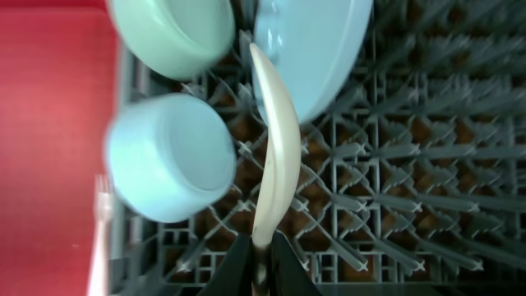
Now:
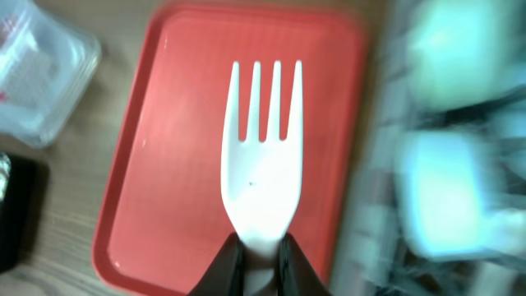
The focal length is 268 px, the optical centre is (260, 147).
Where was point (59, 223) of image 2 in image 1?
out of view
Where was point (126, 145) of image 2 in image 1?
out of view
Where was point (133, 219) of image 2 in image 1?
out of view
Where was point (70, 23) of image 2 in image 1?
out of view
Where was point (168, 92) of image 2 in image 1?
out of view
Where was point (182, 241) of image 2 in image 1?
out of view
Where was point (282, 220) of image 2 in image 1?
moved
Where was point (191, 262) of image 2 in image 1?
out of view
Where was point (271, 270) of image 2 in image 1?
moved
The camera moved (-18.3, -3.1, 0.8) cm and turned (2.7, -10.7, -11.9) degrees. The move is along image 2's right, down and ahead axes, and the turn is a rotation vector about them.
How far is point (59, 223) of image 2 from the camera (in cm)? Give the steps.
Same point in image 1: out of view, so can't triangulate
Depth ~ 38.3 cm
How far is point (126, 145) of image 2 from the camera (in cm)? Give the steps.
Same point in image 1: out of view, so can't triangulate
Depth ~ 38.1 cm
